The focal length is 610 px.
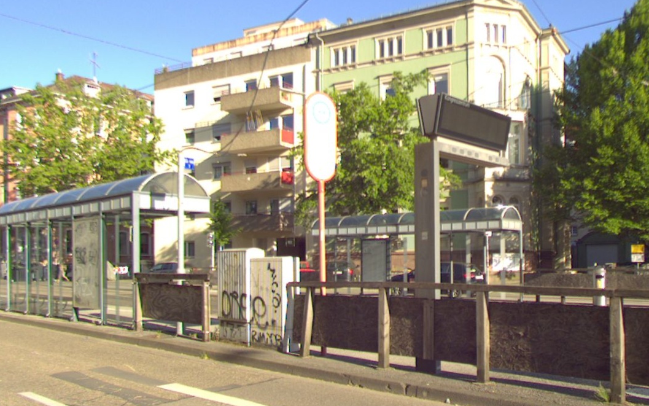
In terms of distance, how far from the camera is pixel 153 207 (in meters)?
12.2

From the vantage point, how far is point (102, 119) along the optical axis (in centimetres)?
4952

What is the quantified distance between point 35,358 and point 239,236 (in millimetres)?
34788

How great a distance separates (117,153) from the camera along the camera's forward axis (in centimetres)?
4600

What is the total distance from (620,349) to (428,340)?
2213mm

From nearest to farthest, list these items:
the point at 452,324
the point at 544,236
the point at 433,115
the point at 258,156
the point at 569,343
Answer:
the point at 569,343 → the point at 452,324 → the point at 433,115 → the point at 544,236 → the point at 258,156

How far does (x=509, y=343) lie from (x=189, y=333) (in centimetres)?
707

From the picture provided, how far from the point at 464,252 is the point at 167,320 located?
26394mm

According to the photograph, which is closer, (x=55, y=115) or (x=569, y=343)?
(x=569, y=343)

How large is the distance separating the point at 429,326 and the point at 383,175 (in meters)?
23.6

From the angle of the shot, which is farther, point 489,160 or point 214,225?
point 214,225

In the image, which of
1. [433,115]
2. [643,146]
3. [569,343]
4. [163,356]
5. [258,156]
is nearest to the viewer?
[569,343]

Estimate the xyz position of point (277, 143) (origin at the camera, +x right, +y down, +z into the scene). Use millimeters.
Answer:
(-2984, -3774, 41250)

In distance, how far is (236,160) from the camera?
45106mm

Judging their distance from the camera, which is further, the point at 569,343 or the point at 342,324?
the point at 342,324

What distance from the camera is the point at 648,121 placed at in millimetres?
27868

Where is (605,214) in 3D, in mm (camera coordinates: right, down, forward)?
(13530, 499, 28347)

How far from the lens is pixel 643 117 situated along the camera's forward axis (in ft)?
90.3

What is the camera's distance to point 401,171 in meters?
30.4

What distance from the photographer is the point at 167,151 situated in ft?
161

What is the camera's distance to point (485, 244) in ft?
64.8

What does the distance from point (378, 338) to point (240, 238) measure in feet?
123

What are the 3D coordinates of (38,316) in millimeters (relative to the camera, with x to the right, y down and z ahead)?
(-6724, 2648, 15115)
